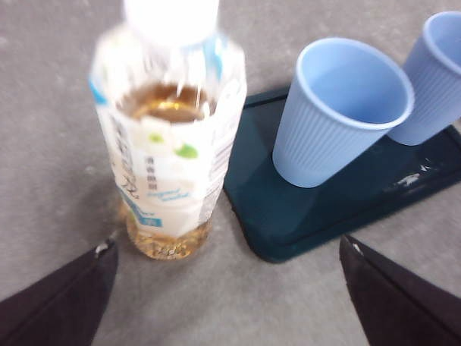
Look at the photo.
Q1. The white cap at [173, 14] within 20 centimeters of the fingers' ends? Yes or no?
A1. Yes.

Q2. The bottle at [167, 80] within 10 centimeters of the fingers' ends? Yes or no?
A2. Yes.

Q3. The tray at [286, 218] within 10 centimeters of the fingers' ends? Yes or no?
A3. No.

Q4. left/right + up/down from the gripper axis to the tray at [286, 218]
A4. 4.7 centimeters right, then 7.7 centimeters down.

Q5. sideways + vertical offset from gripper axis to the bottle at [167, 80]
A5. 2.3 centimeters left, then 5.6 centimeters up.

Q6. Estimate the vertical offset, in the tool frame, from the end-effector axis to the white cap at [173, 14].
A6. 7.7 centimeters up.

